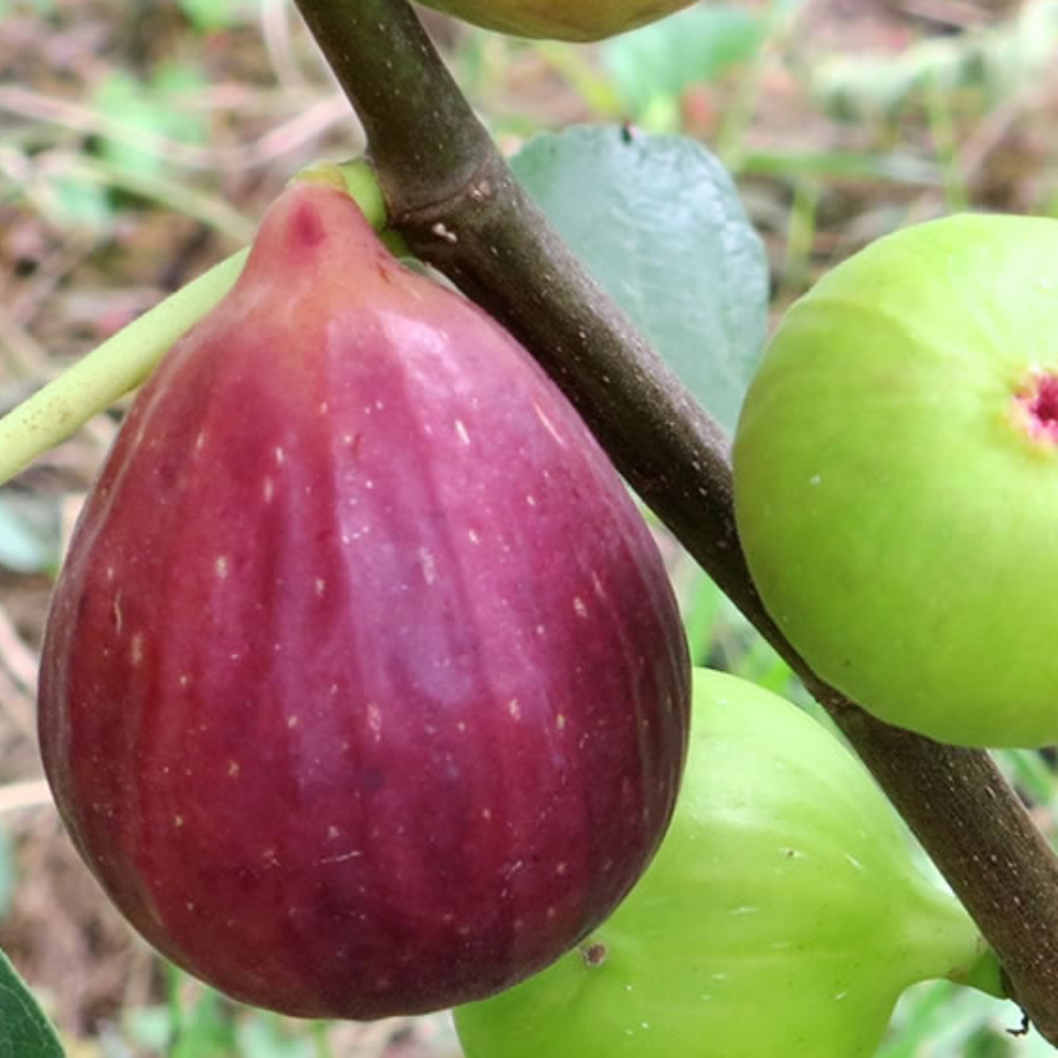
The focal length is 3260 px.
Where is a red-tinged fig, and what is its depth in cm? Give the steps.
Position in the image: (357, 644)
Edges: (317, 185), (391, 1011)
Apparent span = √((391 - 317)² + (1011 - 185)²) = 829 px
True span ≈ 5.8 cm
Depth = focal length · true span / apparent span = 3260 · 5.8 / 829 = 22.8 cm
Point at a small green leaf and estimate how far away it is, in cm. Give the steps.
Position in the image: (661, 247)
Edges: (574, 127), (751, 368)
Apparent span = √((751 - 574)² + (368 - 127)²) = 299 px
True span ≈ 3.1 cm
Depth = focal length · true span / apparent span = 3260 · 3.1 / 299 = 33.8 cm
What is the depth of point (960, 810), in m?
0.265
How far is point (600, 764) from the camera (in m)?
0.232
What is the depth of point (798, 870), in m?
0.279
